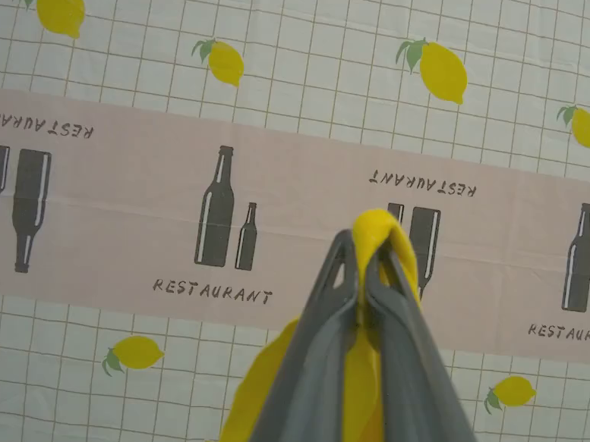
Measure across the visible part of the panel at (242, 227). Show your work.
Actual span ≈ 29.3 cm
Endpoints: (228, 322), (257, 129)
Span in pixels = √((257 − 228)² + (322 − 129)²) = 195 px
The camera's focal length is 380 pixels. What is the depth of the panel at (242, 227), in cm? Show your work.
Depth = focal length × actual span ÷ span in pixels = 380 × 29.3 ÷ 195 = 57.1 cm
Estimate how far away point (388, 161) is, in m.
0.579
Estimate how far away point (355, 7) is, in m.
0.576
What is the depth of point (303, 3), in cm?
56.8
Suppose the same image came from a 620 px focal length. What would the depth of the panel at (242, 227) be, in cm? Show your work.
Depth = focal length × actual span ÷ span in pixels = 620 × 29.3 ÷ 195 = 93.2 cm
